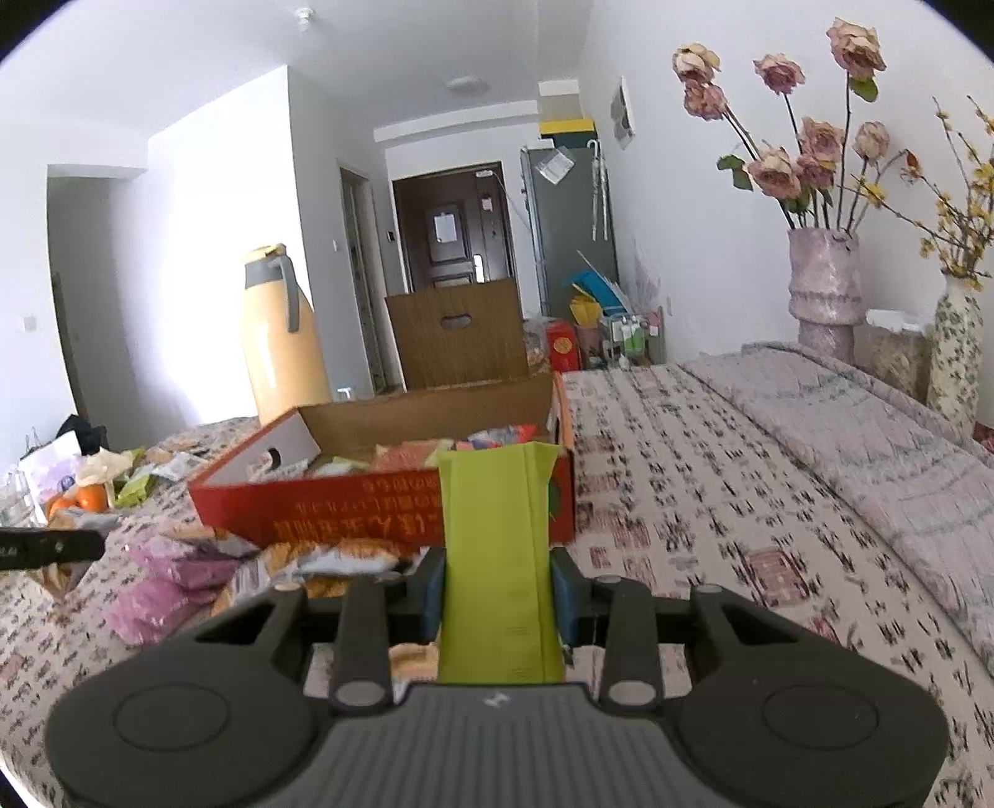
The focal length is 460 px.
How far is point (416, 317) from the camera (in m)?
1.304
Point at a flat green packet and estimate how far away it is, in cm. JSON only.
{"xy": [497, 560], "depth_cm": 12.0}
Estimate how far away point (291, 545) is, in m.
0.327
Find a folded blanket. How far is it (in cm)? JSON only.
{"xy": [870, 436], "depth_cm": 37.5}
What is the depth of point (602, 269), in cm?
298.7
